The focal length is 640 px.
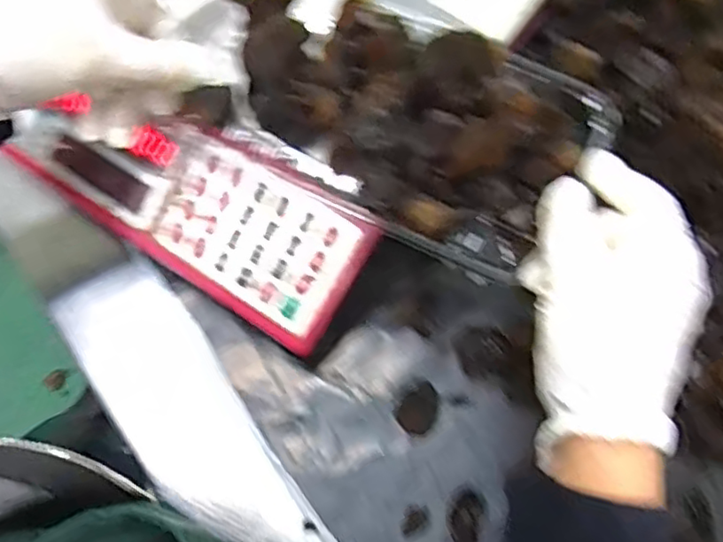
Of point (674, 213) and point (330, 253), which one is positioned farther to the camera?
point (330, 253)

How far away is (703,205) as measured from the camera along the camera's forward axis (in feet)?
1.437

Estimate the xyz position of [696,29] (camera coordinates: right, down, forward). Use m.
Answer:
(0.226, -0.163, 0.440)

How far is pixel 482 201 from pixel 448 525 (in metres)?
0.206

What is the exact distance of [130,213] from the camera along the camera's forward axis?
420 mm

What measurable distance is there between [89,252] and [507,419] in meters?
0.334

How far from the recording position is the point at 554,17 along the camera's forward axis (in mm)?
459

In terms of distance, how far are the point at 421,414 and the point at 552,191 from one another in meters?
0.176

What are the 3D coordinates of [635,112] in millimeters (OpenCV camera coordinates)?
(190, -110, 450)

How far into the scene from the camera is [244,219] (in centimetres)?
40.3

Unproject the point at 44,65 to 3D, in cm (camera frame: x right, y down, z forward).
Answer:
(-15.0, -9.7, 30.0)

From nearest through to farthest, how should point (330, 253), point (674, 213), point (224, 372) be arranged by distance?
point (674, 213)
point (330, 253)
point (224, 372)

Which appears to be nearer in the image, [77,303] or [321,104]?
[321,104]

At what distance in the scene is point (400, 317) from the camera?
17.44 inches

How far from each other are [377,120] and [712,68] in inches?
10.04

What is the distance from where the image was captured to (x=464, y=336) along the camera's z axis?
43.7cm

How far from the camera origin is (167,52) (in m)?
0.338

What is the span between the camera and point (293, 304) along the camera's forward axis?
1.301 feet

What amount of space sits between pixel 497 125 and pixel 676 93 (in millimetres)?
201

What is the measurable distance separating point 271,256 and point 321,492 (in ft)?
0.517

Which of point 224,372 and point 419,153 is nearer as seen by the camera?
point 419,153

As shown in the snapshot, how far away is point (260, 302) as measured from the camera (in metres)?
0.401

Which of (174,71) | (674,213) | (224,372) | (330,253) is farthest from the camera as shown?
(224,372)
